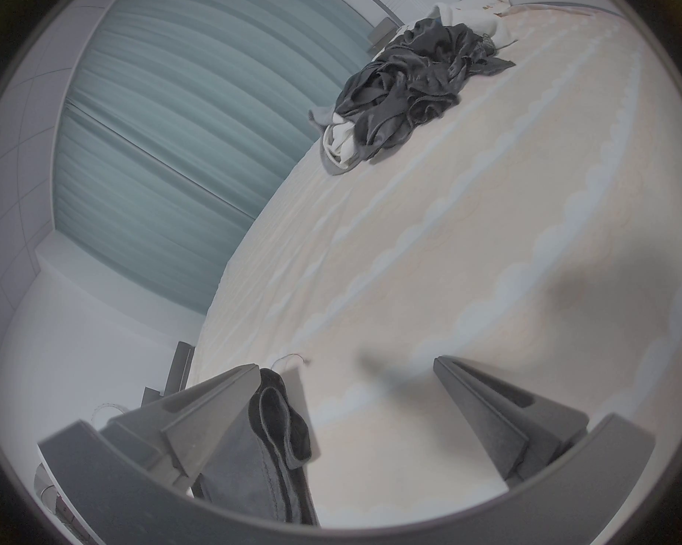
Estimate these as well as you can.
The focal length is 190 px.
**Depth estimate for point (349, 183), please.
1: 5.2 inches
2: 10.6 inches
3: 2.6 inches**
2

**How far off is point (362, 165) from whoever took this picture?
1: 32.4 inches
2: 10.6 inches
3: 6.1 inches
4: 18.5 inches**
2

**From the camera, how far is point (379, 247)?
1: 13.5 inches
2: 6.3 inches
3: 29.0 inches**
2

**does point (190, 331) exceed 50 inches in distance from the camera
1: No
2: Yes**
2

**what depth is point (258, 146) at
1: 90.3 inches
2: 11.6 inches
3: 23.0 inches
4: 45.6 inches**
4

